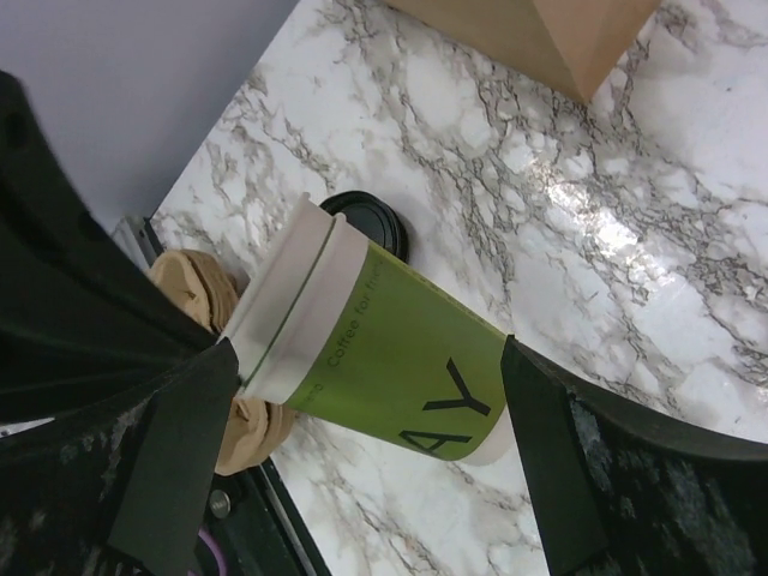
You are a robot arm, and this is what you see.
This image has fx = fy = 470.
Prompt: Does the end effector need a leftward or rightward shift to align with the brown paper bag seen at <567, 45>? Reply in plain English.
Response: For alignment with the brown paper bag seen at <567, 45>, the direction of travel is right.

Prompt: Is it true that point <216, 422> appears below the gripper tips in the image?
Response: Yes.

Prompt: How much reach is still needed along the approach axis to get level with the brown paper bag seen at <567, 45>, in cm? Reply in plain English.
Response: Ignoring sideways offset, the brown paper bag seen at <567, 45> is ahead of the fingertips along the gripper's axis by 18.8 cm.

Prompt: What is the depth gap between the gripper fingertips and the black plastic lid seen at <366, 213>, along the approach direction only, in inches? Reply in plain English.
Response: Moving straight along its axis, the tool tip reaches the level of the black plastic lid seen at <366, 213> after 8.5 in.

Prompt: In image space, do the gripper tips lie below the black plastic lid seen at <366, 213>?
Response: Yes.

